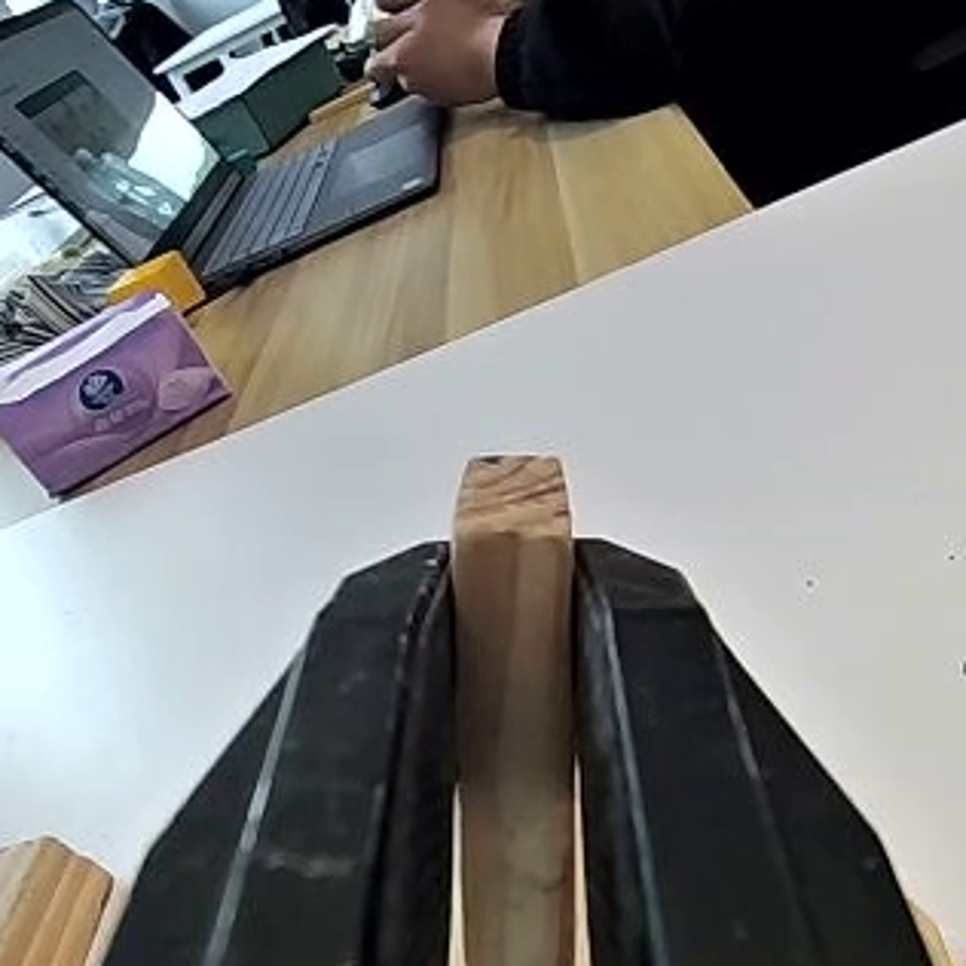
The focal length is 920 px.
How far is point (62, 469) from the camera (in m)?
0.555
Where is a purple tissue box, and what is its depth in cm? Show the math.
Pixel: (129, 374)
Edges: (10, 445), (191, 336)
Size in the image = sqrt((191 - 10)^2 + (445 - 336)^2) = 211 px
Physical size ≈ 12.1 cm
Distance = focal length * physical size / size in the image = 920 * 12.1 / 211 = 52.8 cm
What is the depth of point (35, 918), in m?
0.239
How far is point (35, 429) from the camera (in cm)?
54.1
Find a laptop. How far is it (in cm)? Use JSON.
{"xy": [41, 81], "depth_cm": 82.4}
